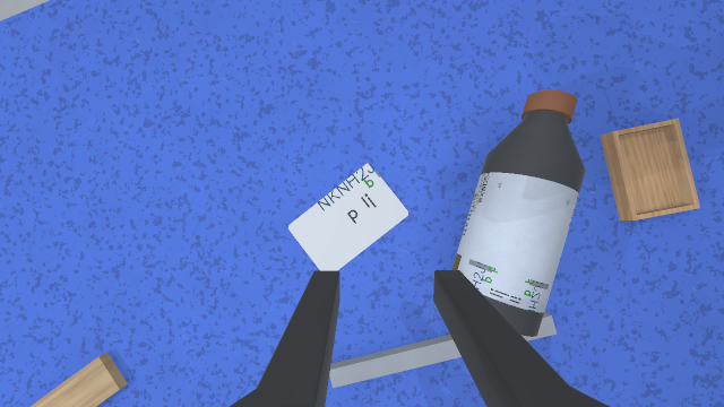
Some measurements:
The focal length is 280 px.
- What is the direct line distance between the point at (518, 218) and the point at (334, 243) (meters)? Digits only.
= 0.133
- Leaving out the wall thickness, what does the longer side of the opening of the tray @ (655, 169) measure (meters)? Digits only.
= 0.061
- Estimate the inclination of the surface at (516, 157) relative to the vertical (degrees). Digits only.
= 47
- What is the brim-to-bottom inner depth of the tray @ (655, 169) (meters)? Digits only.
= 0.008
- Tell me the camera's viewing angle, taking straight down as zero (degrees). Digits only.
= 3
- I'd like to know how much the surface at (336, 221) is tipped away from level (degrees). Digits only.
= 0
